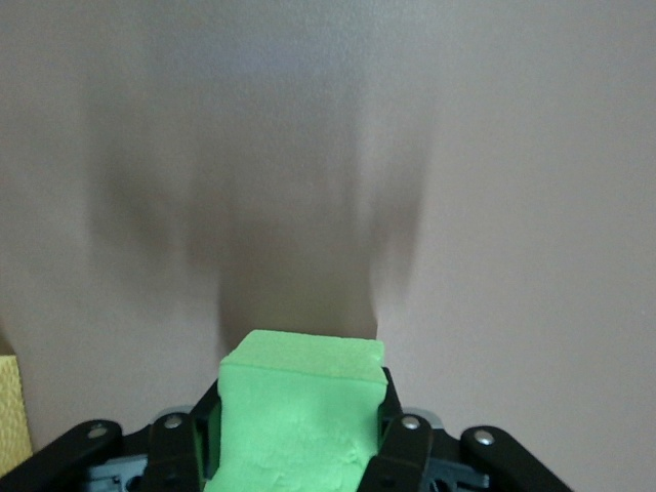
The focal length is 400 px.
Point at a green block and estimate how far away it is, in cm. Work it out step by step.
Pixel: (301, 395)
Edge pixels: (223, 409), (377, 423)
Span in the image = sqrt((377 - 223)^2 + (423 - 409)^2) = 155 px
True span: about 5.1 cm
Depth = focal length * true span / span in the image = 400 * 5.1 / 155 = 13.2 cm
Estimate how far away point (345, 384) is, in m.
0.128
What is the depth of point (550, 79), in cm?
17.1
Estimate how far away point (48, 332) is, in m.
0.177
